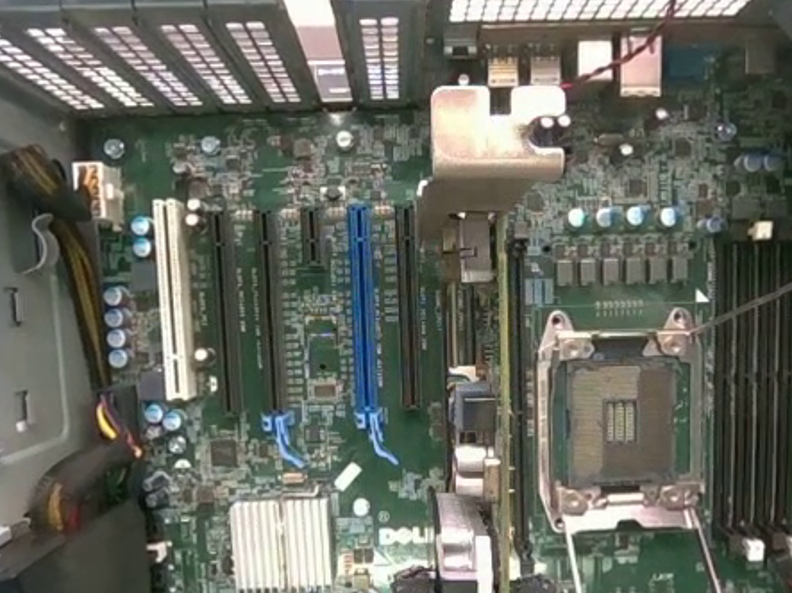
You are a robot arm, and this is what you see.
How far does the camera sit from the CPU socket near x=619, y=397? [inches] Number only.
12.6

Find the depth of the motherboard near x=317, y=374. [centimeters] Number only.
31.5

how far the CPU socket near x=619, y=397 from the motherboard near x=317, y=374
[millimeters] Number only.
137

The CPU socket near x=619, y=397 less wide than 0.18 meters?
Yes.

